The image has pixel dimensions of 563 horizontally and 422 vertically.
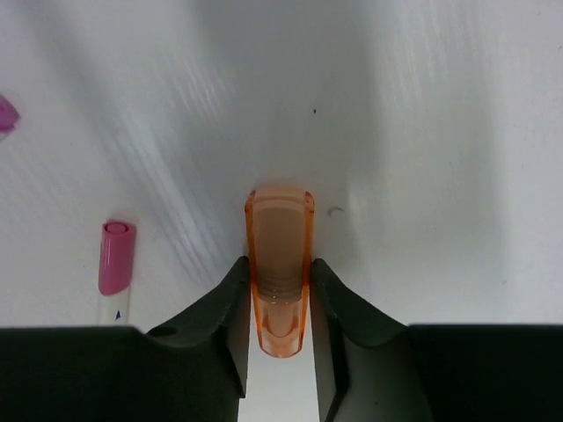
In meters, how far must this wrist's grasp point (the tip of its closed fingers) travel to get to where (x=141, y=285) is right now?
0.06

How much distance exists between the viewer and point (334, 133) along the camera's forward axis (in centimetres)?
12.5

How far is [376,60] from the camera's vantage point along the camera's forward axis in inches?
4.50

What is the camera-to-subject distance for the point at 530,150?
12.8cm

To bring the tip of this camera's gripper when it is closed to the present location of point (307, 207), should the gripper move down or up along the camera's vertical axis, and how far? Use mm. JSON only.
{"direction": "up", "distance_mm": 25}

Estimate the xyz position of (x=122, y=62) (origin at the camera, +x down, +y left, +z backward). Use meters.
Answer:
(-0.051, 0.055, -0.114)

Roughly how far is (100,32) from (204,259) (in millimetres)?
90

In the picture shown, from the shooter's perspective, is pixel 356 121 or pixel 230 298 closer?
pixel 230 298

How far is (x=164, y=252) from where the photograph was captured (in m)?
0.15

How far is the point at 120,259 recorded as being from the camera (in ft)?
0.47

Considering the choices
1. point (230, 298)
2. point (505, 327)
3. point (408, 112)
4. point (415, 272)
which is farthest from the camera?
point (415, 272)

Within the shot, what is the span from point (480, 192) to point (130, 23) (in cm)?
13.9

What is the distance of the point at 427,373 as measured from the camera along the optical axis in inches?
1.54

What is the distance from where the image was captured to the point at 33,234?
0.14m

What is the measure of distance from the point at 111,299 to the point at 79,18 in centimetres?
10.7

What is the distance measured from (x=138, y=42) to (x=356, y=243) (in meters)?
0.11

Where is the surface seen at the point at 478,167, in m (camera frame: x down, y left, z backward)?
(-0.018, -0.073, -0.131)

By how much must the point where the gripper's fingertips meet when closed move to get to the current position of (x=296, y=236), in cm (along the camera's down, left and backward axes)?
(-1.4, -0.6, 2.0)

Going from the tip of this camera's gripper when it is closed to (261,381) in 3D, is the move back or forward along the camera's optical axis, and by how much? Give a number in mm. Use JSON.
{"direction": "forward", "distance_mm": 32}

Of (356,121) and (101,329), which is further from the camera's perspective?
(356,121)

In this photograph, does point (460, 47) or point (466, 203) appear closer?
point (460, 47)

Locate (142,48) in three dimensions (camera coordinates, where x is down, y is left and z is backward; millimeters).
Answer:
(-55, 48, -112)

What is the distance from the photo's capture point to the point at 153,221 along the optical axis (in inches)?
5.51

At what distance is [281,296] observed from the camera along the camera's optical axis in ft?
0.46

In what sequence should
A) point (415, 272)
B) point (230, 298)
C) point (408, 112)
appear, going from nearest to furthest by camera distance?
point (230, 298), point (408, 112), point (415, 272)

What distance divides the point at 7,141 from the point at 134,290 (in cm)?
7.6

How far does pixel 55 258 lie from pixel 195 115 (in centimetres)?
9.0
